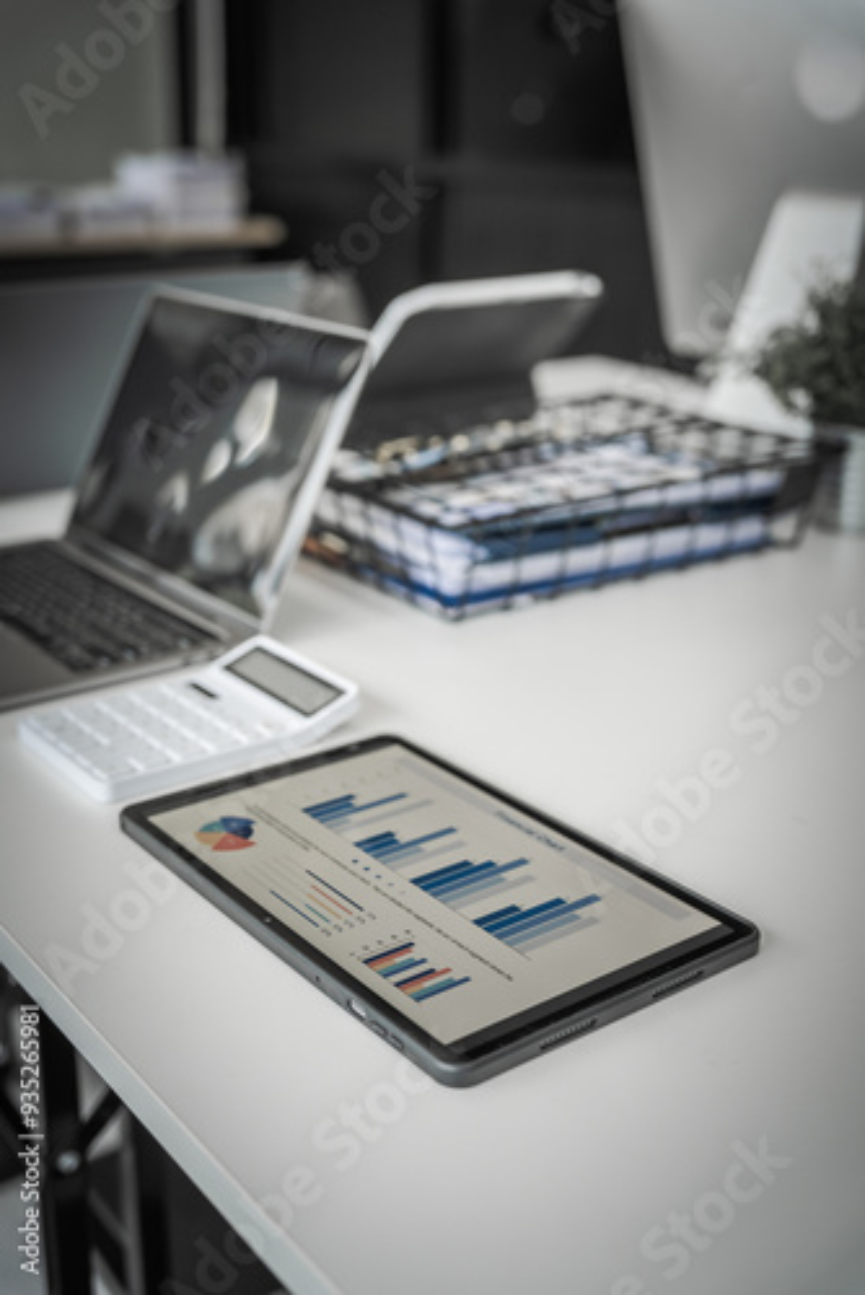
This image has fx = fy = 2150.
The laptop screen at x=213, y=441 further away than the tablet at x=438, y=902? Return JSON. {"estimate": true}
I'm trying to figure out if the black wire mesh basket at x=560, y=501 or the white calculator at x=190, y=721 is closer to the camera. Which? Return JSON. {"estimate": "white calculator"}
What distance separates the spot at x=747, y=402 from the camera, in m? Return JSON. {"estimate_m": 1.60}
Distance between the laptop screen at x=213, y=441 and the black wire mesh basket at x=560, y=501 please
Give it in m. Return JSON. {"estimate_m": 0.21}
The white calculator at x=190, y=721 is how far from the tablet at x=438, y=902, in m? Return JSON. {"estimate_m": 0.21}
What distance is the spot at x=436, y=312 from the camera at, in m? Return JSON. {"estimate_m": 1.42}
